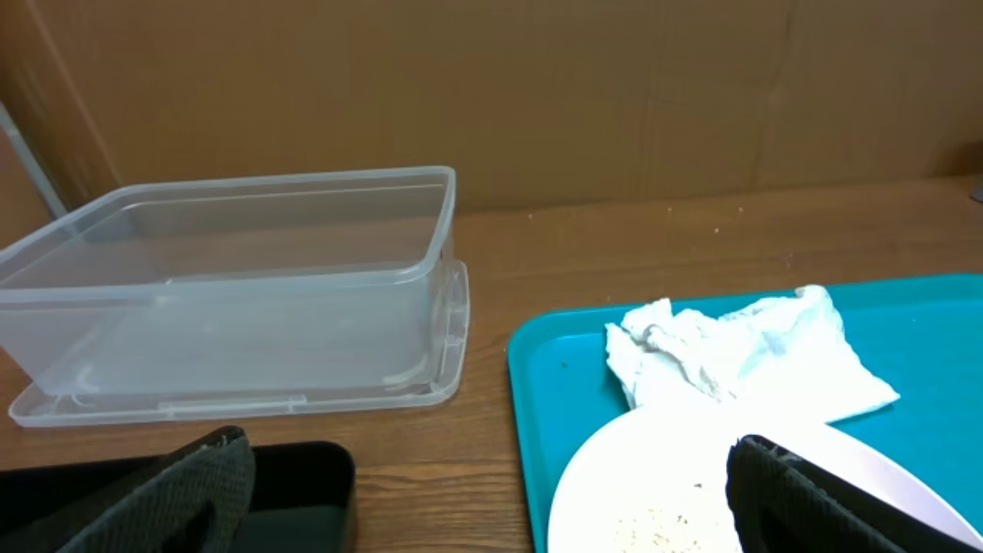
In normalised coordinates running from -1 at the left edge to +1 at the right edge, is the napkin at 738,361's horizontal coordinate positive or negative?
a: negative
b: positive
b
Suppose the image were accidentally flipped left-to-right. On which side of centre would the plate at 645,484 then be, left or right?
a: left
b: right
a
